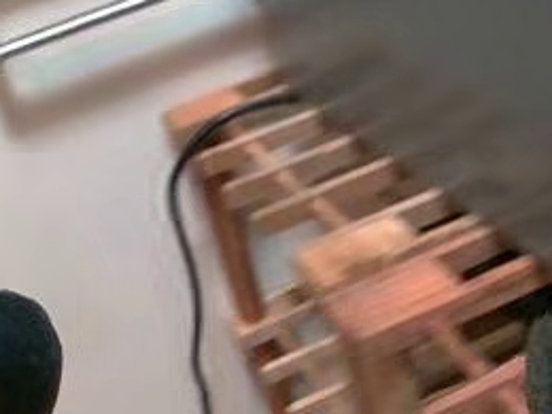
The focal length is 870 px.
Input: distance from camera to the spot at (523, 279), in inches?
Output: The spot at (523, 279) appears at a camera distance of 14.2 inches.
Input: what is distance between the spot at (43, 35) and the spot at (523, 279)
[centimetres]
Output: Between the spot at (43, 35) and the spot at (523, 279), the distance is 31.5 centimetres.
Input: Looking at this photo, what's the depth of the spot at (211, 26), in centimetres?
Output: In this image, the depth of the spot at (211, 26) is roughly 56.9 centimetres.
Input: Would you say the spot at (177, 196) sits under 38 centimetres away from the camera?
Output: no
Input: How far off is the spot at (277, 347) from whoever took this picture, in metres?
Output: Along the camera's viewing axis, the spot at (277, 347) is 0.679 metres out.
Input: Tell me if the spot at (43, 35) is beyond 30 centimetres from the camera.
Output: yes
